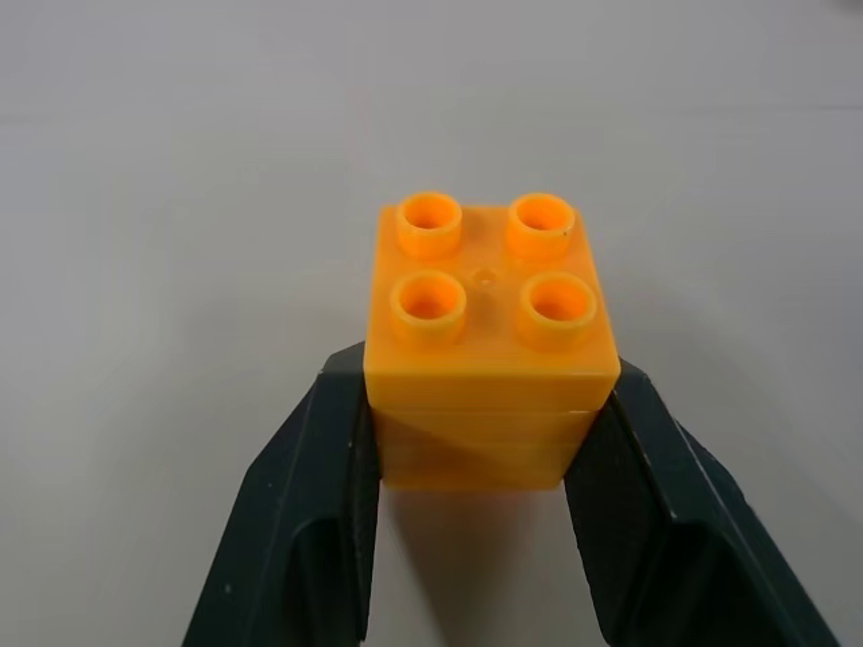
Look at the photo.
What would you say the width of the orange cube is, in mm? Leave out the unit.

33

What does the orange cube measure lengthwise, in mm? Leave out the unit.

46

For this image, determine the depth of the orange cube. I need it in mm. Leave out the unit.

68

